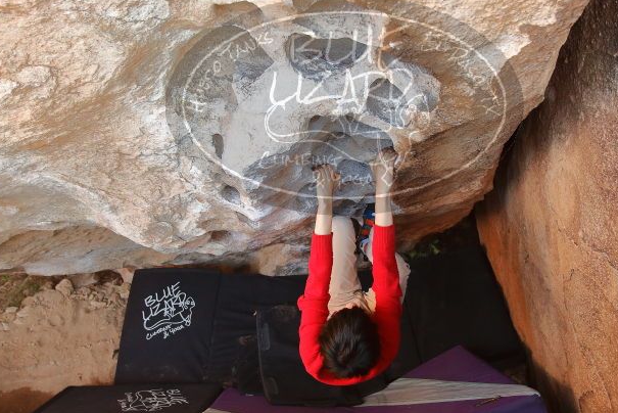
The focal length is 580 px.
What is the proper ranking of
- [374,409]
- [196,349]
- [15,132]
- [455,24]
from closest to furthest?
[455,24], [15,132], [374,409], [196,349]

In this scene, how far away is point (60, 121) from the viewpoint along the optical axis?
162 centimetres

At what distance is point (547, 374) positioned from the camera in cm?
230

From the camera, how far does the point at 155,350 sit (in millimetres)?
2817

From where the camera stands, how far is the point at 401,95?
1.59 m

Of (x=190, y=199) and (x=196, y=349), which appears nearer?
(x=190, y=199)

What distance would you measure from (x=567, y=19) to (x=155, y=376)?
7.57 ft

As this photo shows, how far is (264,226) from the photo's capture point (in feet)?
7.46

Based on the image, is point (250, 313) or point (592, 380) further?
point (250, 313)

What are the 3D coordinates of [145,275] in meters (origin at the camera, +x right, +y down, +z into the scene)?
(-0.80, 0.34, 2.92)

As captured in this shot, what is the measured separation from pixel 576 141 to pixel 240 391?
1.72 meters

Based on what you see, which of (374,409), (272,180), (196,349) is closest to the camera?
(272,180)

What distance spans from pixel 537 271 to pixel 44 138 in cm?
176

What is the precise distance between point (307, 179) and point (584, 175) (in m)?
0.89

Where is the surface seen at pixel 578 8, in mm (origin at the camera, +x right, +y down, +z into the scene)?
(611, -448, 1286)

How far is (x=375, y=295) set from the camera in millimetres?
1997

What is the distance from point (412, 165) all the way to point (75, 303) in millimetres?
2056

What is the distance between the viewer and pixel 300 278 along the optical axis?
280 cm

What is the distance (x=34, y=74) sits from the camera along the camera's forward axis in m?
1.42

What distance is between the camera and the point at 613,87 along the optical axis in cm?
142

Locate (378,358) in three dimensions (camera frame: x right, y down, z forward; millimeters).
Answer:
(230, 502, 1904)

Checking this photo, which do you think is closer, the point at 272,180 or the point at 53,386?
the point at 272,180

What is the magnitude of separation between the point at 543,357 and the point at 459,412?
551mm
